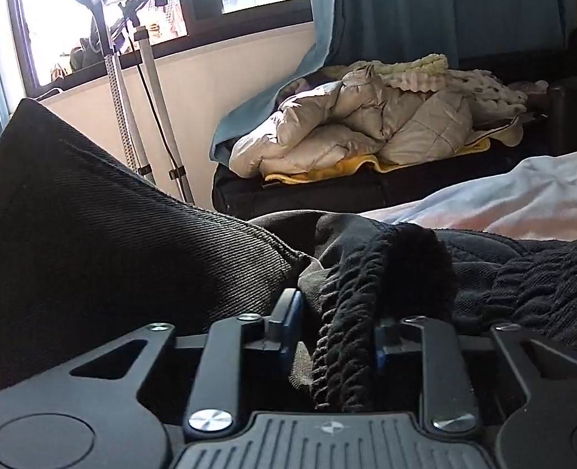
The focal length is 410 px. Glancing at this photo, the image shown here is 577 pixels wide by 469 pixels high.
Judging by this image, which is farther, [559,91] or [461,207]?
[559,91]

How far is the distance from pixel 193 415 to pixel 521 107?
1.278 meters

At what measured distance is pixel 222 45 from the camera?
1.361m

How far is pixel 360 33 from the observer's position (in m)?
1.272

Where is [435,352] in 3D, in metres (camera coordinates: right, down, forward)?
(0.030, 0.025, 0.081)

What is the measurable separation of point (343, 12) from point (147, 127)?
753mm

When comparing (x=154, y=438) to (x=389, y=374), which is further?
(x=389, y=374)

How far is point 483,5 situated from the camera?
127.8 cm

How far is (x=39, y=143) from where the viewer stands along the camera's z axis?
0.137 metres

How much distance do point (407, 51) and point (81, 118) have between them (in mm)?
1227

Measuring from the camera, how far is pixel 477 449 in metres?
0.051

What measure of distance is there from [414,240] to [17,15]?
192.5 centimetres

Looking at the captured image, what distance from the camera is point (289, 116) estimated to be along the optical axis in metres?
0.935

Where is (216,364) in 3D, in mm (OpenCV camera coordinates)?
(-15, 26, 80)

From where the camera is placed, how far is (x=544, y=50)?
4.480ft

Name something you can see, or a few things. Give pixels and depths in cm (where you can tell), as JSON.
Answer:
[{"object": "beige quilted jacket", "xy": [365, 119], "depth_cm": 99.0}, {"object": "crumpled black garment", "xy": [116, 229]}]

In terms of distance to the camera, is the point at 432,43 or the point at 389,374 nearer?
the point at 389,374

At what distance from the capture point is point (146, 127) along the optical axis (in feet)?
4.223
